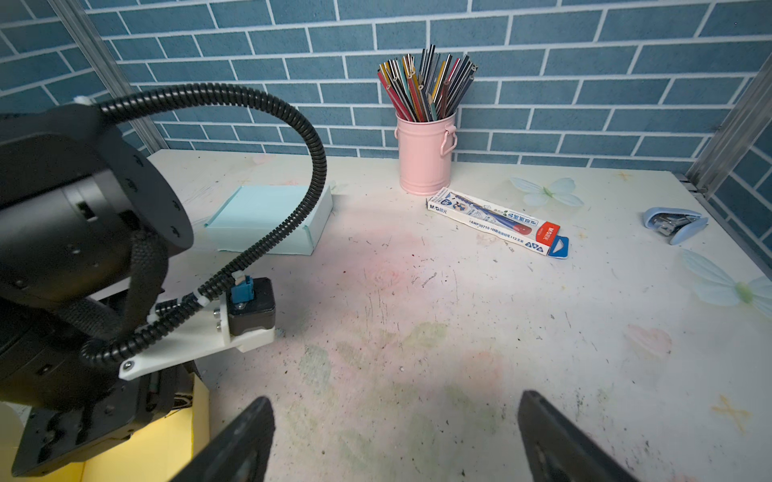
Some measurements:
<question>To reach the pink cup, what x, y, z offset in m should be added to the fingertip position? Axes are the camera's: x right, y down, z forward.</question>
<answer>(0.050, -0.210, 0.313)</answer>
